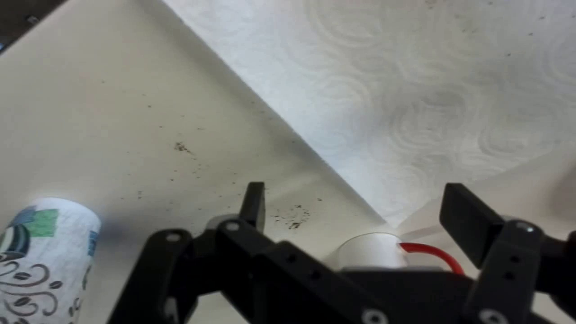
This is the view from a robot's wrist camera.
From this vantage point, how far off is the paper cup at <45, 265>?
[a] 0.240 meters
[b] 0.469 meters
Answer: a
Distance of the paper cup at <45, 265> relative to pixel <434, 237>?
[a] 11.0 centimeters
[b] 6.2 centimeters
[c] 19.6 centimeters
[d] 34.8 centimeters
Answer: d
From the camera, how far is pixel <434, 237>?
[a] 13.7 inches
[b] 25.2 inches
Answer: a
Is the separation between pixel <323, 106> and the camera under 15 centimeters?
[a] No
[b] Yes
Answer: a
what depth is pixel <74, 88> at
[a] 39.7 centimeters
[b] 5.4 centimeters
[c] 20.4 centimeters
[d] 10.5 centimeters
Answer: c
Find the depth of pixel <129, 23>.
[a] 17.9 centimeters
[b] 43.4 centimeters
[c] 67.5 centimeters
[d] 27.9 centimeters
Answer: a
